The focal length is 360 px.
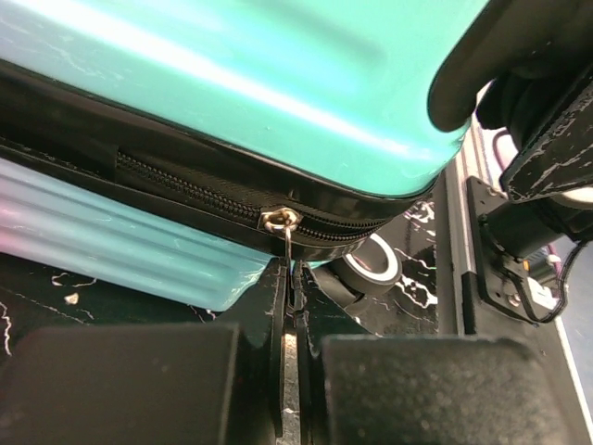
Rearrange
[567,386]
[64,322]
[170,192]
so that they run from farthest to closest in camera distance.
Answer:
[64,322] > [170,192] > [567,386]

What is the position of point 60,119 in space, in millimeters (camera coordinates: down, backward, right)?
(-33, -110, -73)

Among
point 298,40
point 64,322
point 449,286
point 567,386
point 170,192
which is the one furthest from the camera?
point 449,286

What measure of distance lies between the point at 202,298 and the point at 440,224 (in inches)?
12.04

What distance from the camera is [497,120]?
6.47 inches

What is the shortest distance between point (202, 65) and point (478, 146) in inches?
22.58

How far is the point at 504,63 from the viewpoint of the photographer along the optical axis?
10.2 cm

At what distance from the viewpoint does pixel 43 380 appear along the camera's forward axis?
1.22 inches

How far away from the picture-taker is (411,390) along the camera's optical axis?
3.6 centimetres

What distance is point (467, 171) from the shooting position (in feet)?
1.658

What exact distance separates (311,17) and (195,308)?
184 millimetres

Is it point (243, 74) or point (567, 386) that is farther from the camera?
point (243, 74)

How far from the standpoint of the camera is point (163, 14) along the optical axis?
92 millimetres

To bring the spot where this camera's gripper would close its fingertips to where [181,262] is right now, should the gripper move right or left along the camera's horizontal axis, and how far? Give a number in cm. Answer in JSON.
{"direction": "left", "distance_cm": 5.6}

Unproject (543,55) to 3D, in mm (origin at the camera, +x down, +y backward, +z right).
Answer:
(-49, -102, 70)

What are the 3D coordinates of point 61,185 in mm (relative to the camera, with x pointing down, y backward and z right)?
(-16, -140, -92)

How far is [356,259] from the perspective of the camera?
24.2 centimetres

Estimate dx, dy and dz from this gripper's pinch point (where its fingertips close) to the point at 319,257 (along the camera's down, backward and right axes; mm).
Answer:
(-6, -7, 11)

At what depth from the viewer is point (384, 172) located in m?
0.122

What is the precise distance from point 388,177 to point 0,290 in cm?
20.1

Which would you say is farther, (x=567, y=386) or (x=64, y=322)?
(x=64, y=322)

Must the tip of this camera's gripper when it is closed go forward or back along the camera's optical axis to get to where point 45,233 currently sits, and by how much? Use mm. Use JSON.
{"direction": "forward", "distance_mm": 22}

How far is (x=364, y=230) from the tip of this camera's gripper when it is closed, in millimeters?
34

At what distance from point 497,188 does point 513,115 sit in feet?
1.251

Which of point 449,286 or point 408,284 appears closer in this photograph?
point 408,284

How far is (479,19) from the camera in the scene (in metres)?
0.089

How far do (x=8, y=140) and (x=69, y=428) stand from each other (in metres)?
0.129
